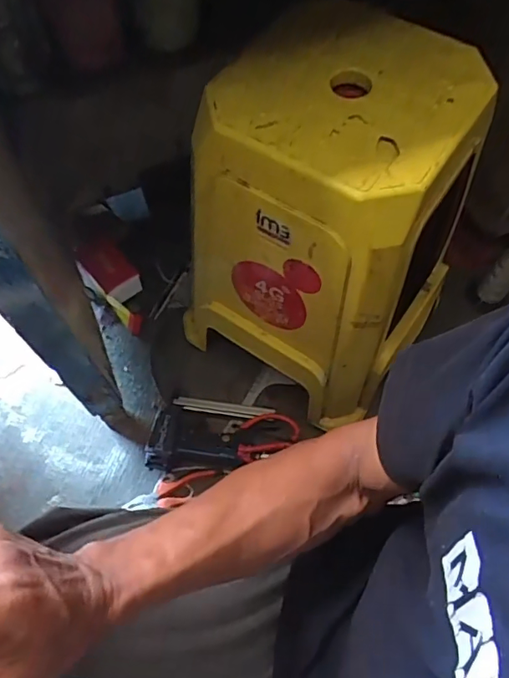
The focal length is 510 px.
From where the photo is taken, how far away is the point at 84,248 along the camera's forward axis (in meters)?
0.94

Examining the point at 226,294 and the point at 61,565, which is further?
the point at 226,294

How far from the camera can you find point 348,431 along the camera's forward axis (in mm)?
415

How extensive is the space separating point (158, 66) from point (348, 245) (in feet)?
1.54

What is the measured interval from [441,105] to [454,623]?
1.613 ft

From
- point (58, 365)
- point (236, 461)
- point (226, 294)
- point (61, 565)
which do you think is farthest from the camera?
point (236, 461)

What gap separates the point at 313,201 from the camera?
1.683 feet

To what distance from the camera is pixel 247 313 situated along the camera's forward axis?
74.4 centimetres

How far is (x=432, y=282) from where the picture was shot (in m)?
0.80

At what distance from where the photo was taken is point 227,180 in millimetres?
568

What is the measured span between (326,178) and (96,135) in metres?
0.50

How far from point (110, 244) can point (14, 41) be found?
38.2cm

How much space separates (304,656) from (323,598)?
0.05m

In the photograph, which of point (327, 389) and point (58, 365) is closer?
point (58, 365)

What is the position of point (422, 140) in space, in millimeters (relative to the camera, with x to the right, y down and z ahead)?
(169, -199, 522)

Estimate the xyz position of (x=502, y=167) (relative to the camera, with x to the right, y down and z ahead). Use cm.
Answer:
(40.2, -27.7, 83.8)

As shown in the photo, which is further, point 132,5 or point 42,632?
point 132,5

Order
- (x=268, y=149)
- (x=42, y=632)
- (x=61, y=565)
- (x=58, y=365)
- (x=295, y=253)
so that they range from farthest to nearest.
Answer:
1. (x=58, y=365)
2. (x=295, y=253)
3. (x=268, y=149)
4. (x=61, y=565)
5. (x=42, y=632)

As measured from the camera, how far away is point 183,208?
40.95 inches

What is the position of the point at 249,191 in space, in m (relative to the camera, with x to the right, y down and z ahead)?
(-0.005, -0.159, 0.559)

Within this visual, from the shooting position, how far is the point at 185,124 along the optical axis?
0.90 meters

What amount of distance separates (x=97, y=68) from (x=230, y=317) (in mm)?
413

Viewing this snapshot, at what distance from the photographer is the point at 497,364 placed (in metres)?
0.28
